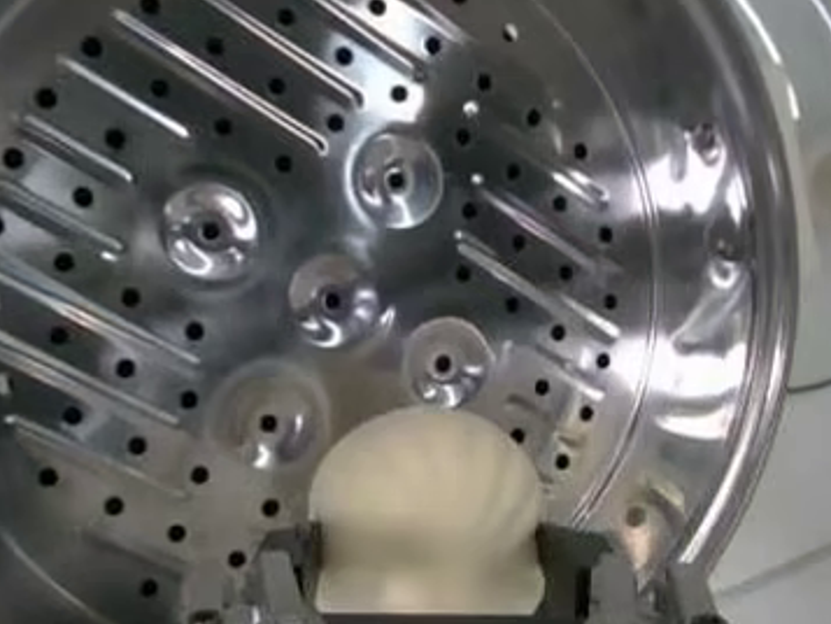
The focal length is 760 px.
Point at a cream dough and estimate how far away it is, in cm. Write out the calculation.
Pixel: (424, 494)
Opposite edges: (313, 511), (541, 511)
Size in pixels = 541 - 313 = 228 px
Physical size ≈ 6.9 cm
Depth = focal length · physical size / size in pixels = 760 · 6.9 / 228 = 23.0 cm
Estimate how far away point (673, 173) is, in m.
0.30
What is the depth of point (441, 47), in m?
0.29
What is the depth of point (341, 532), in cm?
23.0
